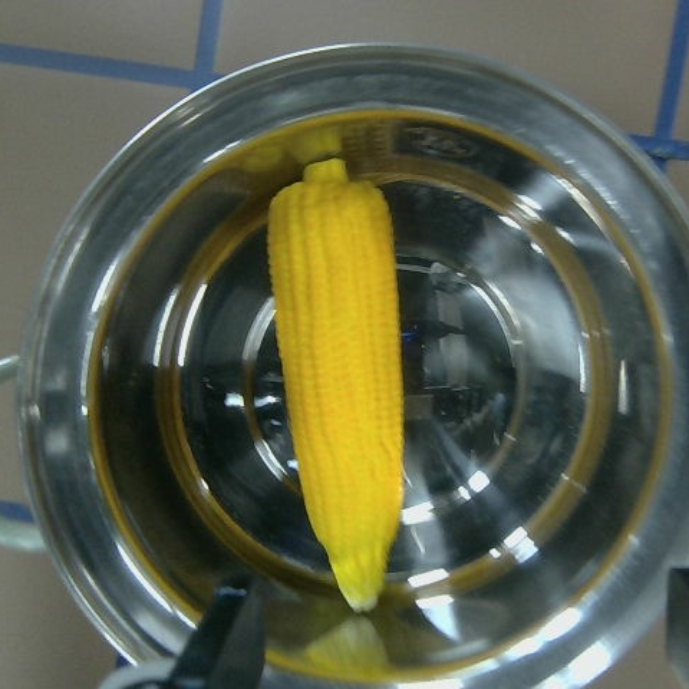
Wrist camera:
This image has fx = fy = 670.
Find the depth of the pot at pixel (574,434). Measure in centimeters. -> The distance from the camera to the pot is 29.0 cm.
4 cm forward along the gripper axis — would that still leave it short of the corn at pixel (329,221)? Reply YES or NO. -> YES
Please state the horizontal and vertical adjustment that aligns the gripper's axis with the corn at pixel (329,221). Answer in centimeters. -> To center the corn at pixel (329,221) on the tool axis, the gripper moves 4.3 cm to the left and 9.5 cm up.
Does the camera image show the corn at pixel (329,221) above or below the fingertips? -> The corn at pixel (329,221) appears above the fingertips in the camera image.
